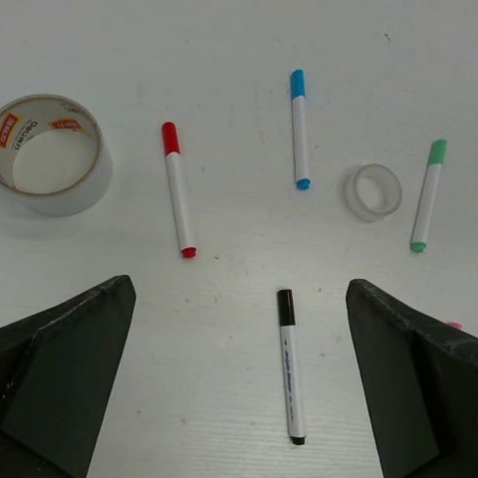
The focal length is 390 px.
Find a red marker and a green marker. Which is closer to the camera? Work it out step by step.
Red marker: at (170, 138), depth ≈ 34.4 cm
Green marker: at (437, 151), depth ≈ 39.2 cm
Depths: 34.4 < 39.2
Closer: red marker
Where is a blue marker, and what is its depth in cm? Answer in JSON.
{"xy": [298, 104], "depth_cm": 37.4}
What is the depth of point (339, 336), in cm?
33.7
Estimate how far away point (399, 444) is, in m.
0.10
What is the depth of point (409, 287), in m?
0.36
